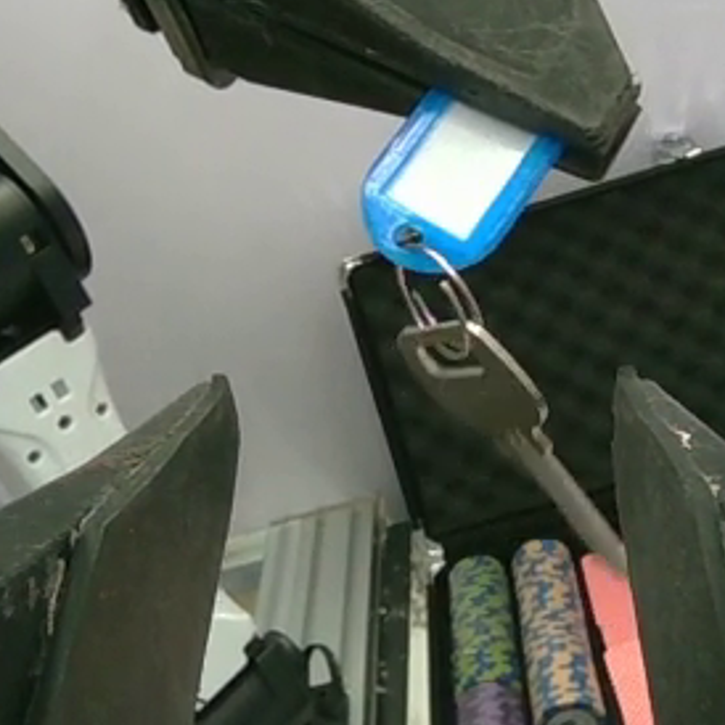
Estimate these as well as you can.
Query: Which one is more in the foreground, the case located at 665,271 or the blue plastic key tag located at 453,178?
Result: The blue plastic key tag is nearer.
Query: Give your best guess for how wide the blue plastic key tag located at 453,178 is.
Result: 2.2 cm or so.
